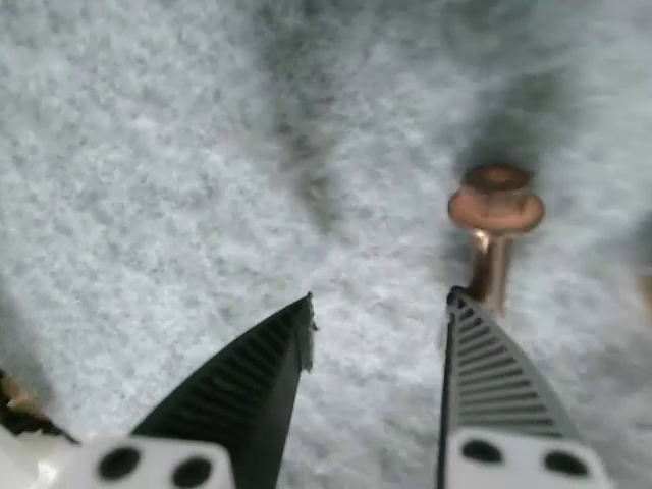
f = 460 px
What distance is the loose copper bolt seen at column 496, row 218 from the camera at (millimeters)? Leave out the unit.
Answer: 112
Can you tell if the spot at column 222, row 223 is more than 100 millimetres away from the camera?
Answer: yep
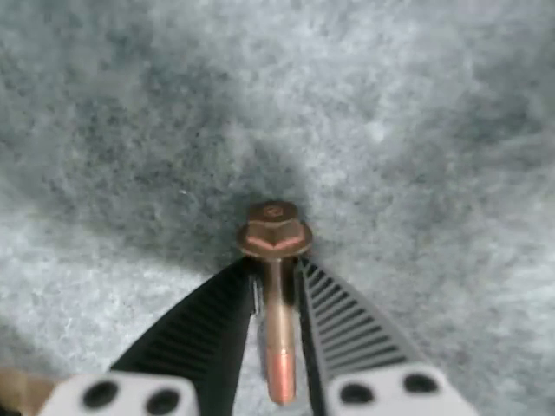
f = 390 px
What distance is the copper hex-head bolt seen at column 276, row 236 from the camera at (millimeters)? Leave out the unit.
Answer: 101
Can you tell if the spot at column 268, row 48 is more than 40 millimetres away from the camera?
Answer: yep
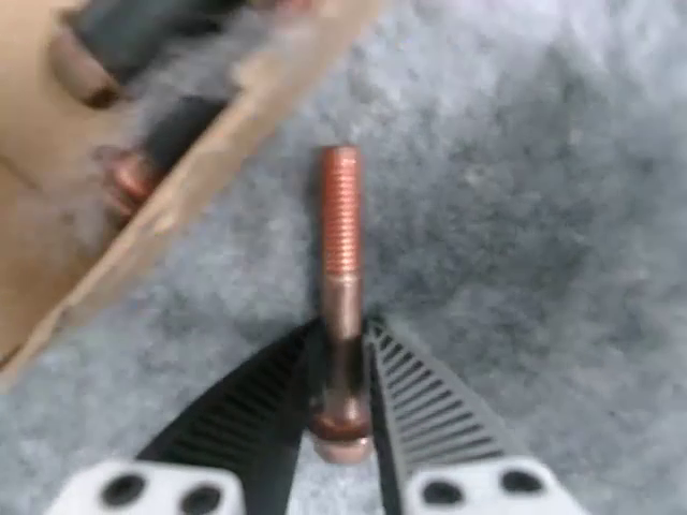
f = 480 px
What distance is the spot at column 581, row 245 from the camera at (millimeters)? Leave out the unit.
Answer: 111
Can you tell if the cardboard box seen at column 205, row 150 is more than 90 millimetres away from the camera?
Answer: nope
